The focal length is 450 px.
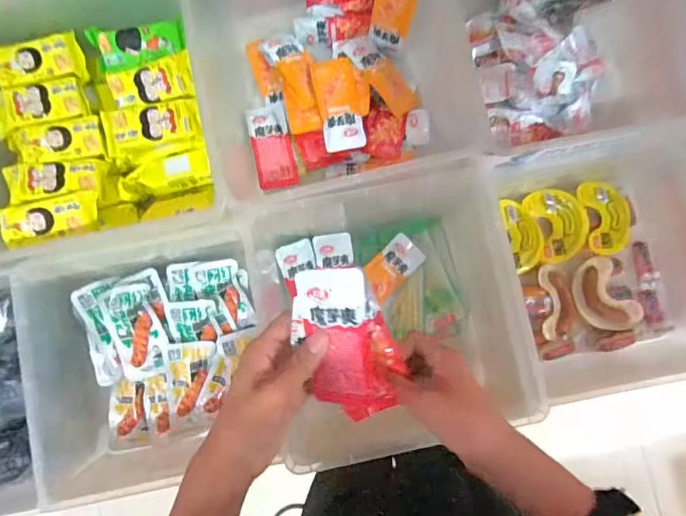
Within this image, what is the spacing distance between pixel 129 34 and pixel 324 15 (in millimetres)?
241

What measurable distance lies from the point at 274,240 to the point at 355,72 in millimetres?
244

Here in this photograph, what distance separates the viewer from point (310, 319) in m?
0.37

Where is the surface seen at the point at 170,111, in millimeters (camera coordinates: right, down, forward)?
(-204, -173, 535)

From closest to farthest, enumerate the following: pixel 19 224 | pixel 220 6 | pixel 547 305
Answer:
pixel 19 224
pixel 220 6
pixel 547 305

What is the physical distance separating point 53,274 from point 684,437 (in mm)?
1853

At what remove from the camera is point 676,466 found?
1526mm

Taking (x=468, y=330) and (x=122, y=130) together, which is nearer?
(x=122, y=130)

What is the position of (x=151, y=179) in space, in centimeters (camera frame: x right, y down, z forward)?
(-24.2, -10.0, 57.4)

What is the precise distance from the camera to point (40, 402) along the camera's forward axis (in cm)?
55.4

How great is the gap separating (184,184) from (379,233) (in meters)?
0.27

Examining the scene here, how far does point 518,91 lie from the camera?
22.55 inches

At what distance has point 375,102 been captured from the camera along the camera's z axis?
1.972 ft

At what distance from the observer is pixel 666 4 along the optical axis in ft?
1.78

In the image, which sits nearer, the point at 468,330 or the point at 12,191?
the point at 12,191

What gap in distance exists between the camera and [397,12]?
0.55m

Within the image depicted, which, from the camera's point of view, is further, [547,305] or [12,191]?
[547,305]

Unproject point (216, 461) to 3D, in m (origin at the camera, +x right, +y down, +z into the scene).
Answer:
(-0.093, 0.150, 0.334)

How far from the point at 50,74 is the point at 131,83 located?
98mm

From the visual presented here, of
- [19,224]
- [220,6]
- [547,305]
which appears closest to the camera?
[19,224]

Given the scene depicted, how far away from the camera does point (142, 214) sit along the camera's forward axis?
570 mm

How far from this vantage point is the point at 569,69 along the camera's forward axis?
1.717 feet

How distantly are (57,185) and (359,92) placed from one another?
1.259 feet
